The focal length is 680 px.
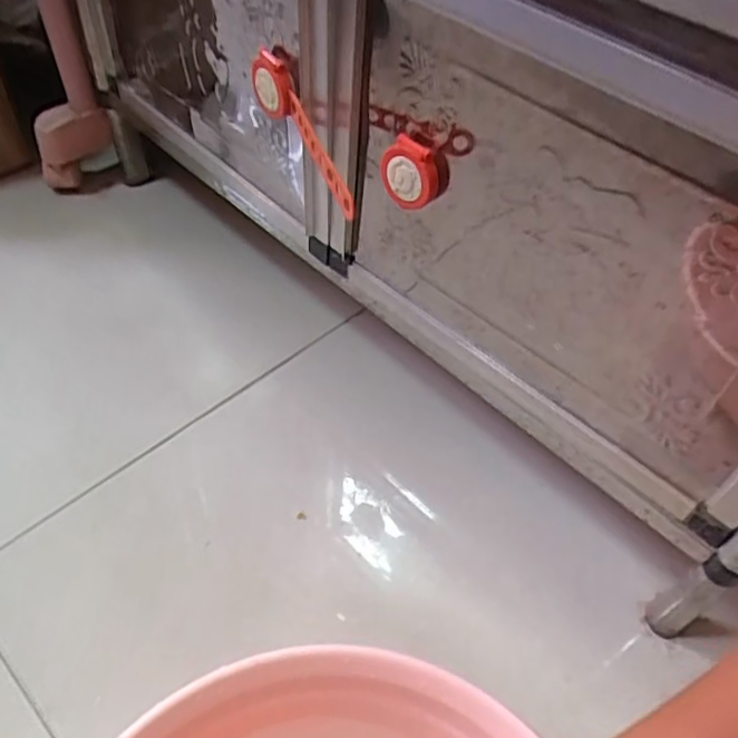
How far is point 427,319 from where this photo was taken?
1.780 feet

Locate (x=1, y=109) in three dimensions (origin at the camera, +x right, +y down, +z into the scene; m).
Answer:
(-0.440, -0.310, 0.815)

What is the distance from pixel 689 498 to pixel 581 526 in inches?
6.55

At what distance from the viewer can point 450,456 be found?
638 mm

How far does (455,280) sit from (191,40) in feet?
1.13

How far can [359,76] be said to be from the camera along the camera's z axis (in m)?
0.46

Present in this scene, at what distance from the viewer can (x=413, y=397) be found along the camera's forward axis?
0.68 metres

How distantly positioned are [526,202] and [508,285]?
6.7cm

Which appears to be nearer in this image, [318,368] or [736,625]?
[736,625]

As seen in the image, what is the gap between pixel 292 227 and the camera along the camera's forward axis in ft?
2.02

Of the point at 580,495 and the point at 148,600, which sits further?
the point at 580,495

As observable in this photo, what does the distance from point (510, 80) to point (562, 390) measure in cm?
21.0

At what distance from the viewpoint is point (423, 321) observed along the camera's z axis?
21.61 inches

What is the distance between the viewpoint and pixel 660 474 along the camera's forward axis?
1.483ft

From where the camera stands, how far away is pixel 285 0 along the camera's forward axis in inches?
18.11

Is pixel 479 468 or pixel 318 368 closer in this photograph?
pixel 479 468

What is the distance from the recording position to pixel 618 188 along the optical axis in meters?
0.36

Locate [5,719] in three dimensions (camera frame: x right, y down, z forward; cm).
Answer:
(-25.2, 24.3, 47.1)

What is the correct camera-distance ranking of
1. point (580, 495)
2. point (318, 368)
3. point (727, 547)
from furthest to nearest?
point (318, 368) > point (580, 495) > point (727, 547)

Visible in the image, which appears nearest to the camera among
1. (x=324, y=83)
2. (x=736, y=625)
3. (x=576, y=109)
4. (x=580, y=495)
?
(x=576, y=109)

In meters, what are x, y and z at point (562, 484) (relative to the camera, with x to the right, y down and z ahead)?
(0.177, 0.105, 0.621)

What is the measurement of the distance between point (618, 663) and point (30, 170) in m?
0.84

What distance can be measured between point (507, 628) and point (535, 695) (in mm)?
55
